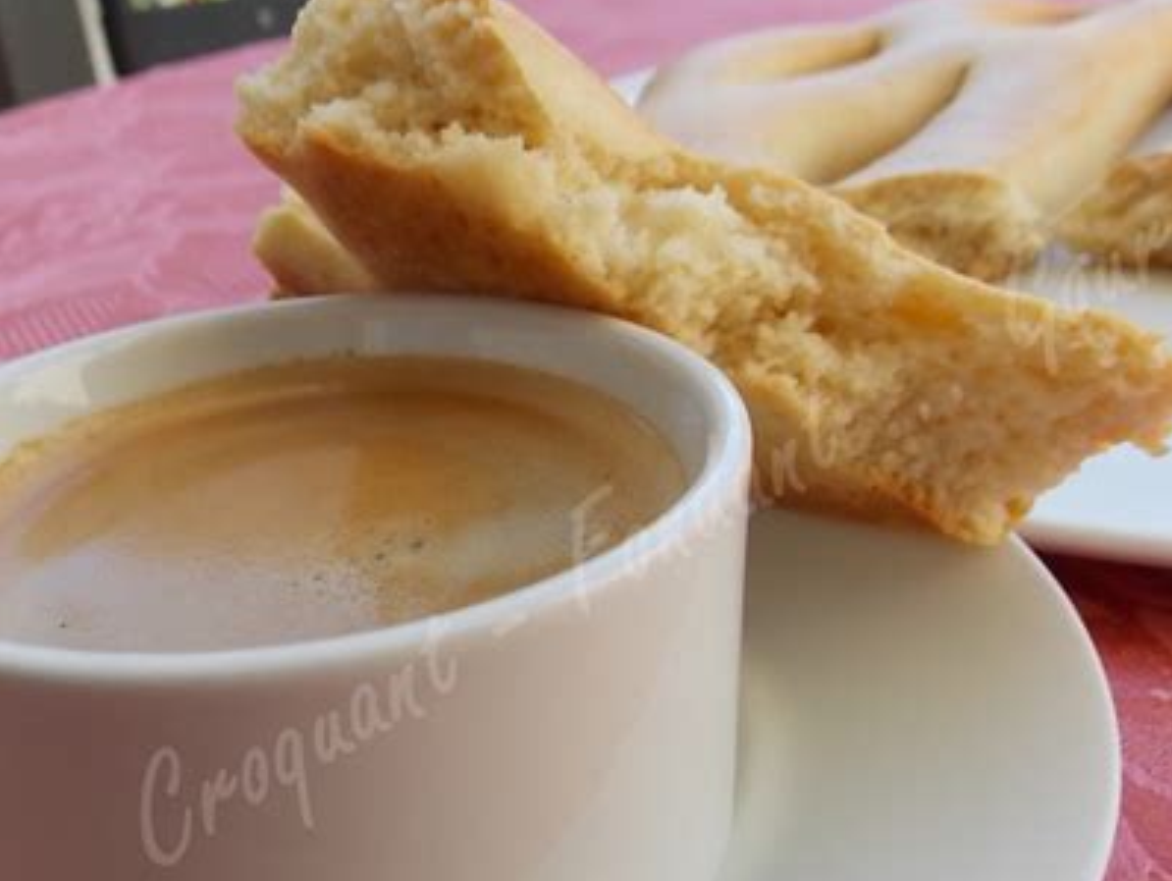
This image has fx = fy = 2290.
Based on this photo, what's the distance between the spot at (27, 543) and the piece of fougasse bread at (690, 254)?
2.5 inches
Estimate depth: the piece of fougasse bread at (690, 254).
8.0 inches
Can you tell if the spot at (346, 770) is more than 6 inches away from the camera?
yep
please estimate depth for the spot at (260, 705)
7.1 inches
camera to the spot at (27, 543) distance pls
7.7 inches
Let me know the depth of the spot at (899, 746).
7.8 inches
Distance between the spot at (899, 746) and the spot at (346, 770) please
1.9 inches
